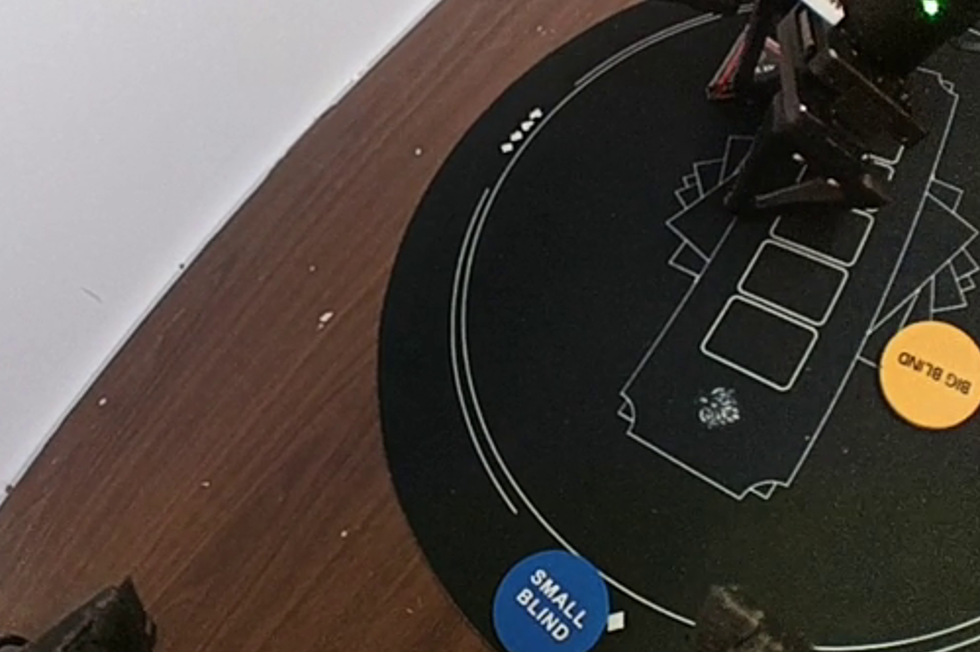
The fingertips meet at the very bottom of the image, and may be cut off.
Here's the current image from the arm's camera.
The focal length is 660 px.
| required lateral move for the orange disc at (931, 371) | right |
| the blue disc at (553, 605) sideways distance from gripper (centimeters; use signs: + is right) | 5.5 |
| remaining stroke from the jaw tips to the orange disc at (931, 371) (centimeters) | 12.0 |
| the blue disc at (553, 605) along-axis offset from the gripper tips (centimeters) | 10.8 |
